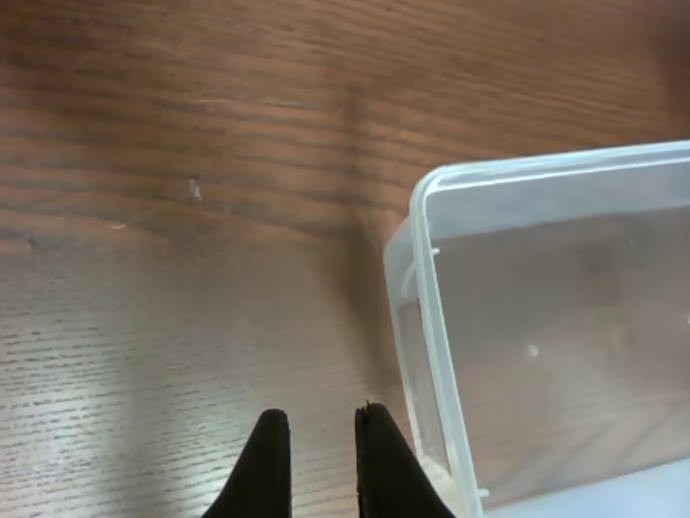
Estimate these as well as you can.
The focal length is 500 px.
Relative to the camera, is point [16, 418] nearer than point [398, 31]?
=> Yes.
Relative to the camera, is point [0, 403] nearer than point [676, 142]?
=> Yes.
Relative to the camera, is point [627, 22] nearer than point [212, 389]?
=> No.
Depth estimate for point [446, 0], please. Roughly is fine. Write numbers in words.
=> Two hundred ninety-one millimetres.
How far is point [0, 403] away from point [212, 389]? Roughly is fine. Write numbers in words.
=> Ninety-five millimetres.
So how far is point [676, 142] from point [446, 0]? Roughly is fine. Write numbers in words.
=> Two hundred sixty-two millimetres.
